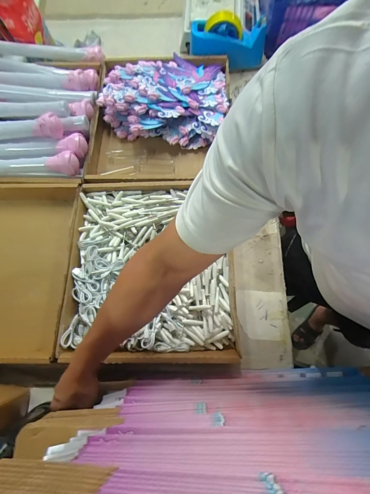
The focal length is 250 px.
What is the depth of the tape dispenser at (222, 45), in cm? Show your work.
Edge pixels: (189, 43), (264, 46)
True span ≈ 20.5 cm
Apparent span = sqrt((264 - 189)^2 + (46 - 43)^2) = 75 px
Depth = focal length * true span / apparent span = 250 * 20.5 / 75 = 68.3 cm
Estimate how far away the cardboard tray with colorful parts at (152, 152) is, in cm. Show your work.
Edge pixels: (83, 182), (226, 58)
True span ≈ 48.9 cm
Apparent span = sqrt((226 - 83)^2 + (182 - 58)^2) = 189 px
Depth = focal length * true span / apparent span = 250 * 48.9 / 189 = 64.7 cm
